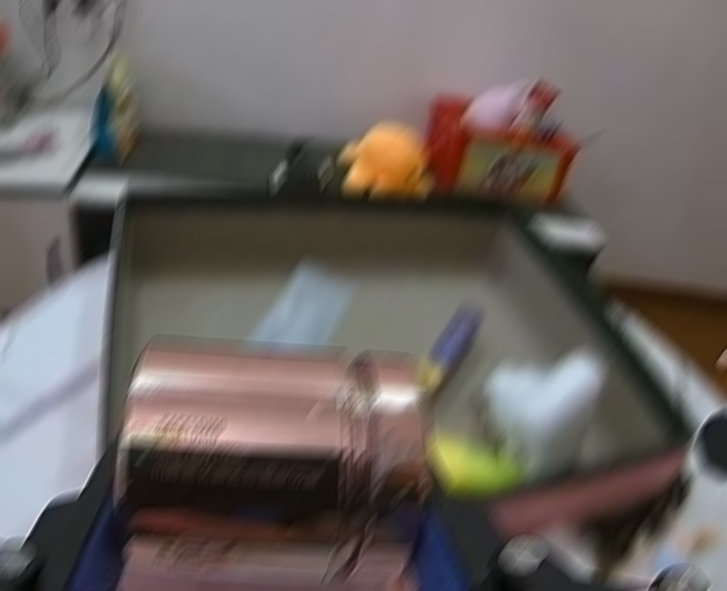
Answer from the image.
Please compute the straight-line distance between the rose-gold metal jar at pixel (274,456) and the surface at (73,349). 24.7 centimeters.
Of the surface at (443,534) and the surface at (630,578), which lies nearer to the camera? The surface at (443,534).
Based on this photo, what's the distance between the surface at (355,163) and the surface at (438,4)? 47.1 centimeters.
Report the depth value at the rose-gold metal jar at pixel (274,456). 8.6 centimeters.
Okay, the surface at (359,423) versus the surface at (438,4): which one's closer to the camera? The surface at (359,423).
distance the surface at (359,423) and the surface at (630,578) 23.5 centimeters.
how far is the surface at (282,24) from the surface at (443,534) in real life 132.2 centimeters.
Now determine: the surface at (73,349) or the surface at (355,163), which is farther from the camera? The surface at (355,163).
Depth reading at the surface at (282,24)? 120.8 centimeters.
